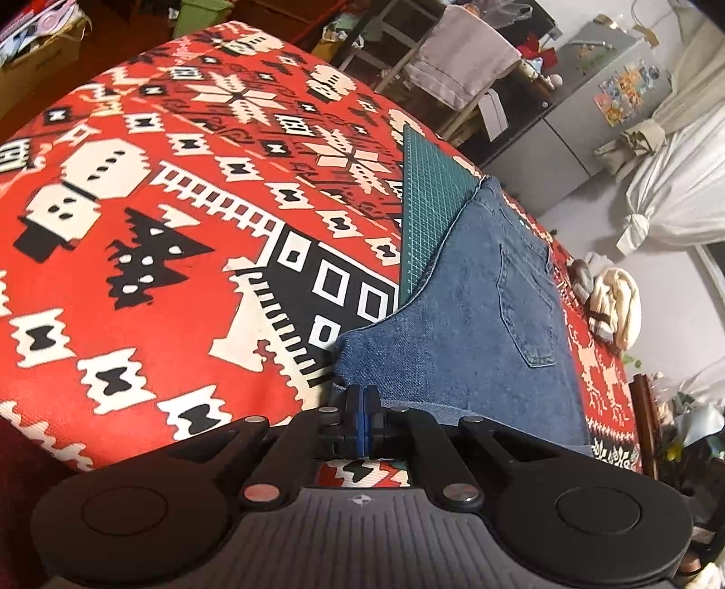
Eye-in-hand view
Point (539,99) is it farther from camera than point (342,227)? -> yes
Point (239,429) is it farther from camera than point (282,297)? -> no
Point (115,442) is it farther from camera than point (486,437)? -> yes
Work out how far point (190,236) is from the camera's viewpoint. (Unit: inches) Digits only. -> 6.9
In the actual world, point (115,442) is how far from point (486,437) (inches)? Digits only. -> 5.6
